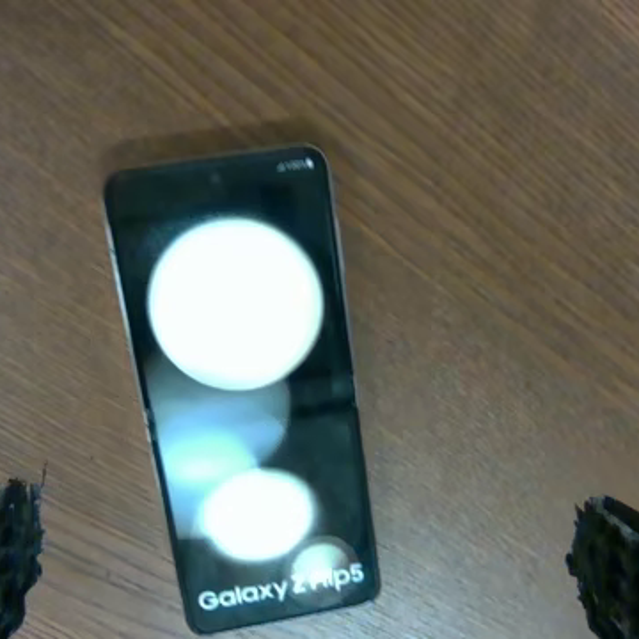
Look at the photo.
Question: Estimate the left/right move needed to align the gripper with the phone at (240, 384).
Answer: Maybe 2.6 cm to the left.

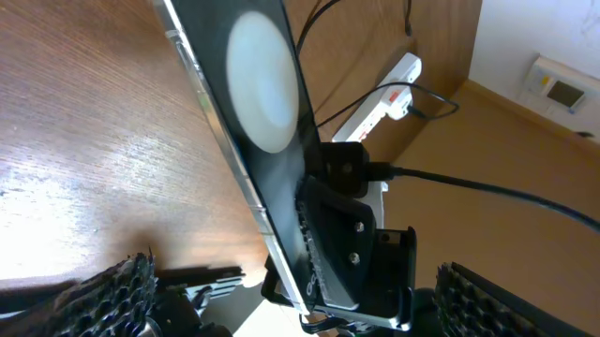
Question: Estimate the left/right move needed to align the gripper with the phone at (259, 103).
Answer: Maybe 1.5 cm to the left.

